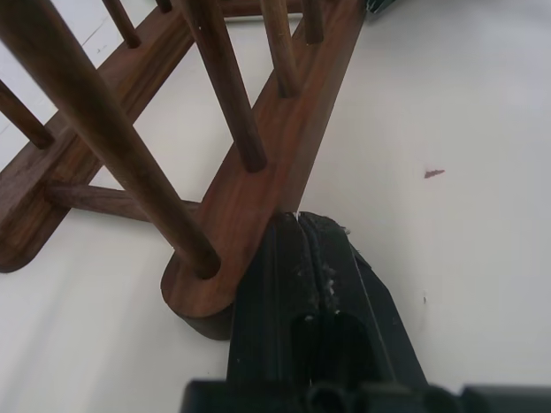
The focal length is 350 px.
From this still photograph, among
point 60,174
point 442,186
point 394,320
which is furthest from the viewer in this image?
point 60,174

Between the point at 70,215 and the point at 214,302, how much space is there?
9.8cm

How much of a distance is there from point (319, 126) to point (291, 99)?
14 millimetres

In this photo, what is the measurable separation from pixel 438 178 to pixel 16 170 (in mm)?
169

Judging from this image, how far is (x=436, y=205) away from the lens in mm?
109

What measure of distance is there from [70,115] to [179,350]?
6.9 centimetres

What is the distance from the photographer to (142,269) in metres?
0.120

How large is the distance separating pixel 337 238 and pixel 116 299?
0.263ft

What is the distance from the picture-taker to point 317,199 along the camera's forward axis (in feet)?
0.391

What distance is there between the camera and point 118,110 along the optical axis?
64 mm

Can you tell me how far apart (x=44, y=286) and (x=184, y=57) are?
5.83 inches

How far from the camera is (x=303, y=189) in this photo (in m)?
0.119

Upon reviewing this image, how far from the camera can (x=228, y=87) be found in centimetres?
8.8

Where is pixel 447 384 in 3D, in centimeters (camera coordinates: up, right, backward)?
(-4.2, 4.0, -8.1)

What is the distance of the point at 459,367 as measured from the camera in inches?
3.26

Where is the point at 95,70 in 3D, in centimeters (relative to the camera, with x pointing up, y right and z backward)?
(2.4, -3.2, -6.1)

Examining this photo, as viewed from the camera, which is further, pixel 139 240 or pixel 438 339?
pixel 139 240

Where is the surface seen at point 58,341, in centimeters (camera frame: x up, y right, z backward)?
(-4.4, -7.0, -11.1)

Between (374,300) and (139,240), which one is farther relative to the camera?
(139,240)

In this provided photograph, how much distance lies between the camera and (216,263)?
88 mm

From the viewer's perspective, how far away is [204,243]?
8.4cm

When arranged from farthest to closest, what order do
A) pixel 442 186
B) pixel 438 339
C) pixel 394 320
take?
pixel 442 186, pixel 438 339, pixel 394 320
